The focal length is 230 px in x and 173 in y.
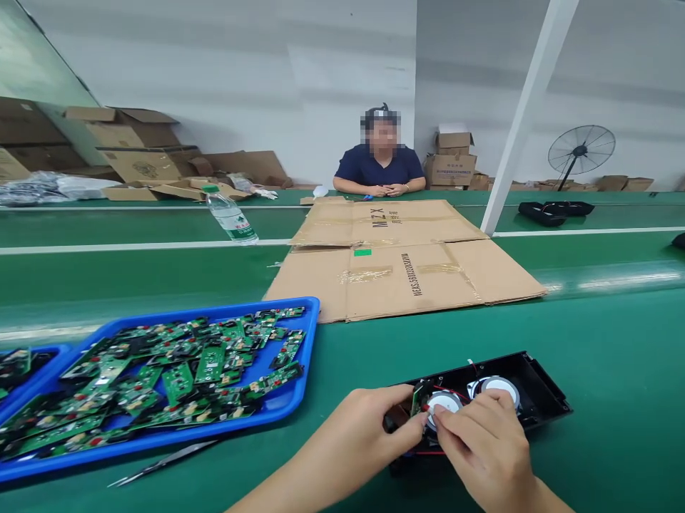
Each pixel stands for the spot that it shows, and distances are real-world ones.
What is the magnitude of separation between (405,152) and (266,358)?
1.41m

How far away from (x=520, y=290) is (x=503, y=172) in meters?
0.46

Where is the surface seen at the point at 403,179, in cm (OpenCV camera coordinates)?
(35.7, -63.2, 135.7)

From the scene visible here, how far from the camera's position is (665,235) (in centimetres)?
48.5

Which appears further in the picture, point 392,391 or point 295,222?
point 295,222

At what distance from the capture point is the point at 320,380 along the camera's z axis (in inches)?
15.27

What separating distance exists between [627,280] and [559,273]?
18.5cm

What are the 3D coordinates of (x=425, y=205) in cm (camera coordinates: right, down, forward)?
(38.5, -33.6, 104.3)

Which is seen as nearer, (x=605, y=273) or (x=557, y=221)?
(x=605, y=273)

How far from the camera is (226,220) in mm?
808

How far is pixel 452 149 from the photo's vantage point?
2541 millimetres

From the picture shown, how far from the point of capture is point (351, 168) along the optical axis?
138.3 cm

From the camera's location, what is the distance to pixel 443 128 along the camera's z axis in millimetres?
2549

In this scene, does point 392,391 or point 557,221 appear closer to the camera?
point 392,391

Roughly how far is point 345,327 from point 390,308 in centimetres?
9.9

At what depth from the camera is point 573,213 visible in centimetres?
77.4

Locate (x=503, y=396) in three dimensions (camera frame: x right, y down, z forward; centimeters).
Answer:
(15.2, 18.6, 18.4)

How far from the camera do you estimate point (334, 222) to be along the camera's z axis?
93.4 centimetres

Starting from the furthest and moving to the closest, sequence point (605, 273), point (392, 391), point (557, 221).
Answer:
point (557, 221), point (605, 273), point (392, 391)

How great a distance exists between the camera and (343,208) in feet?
3.56

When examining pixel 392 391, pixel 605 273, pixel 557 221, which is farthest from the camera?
pixel 557 221

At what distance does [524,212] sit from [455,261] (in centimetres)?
71.8

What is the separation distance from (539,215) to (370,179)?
987 millimetres
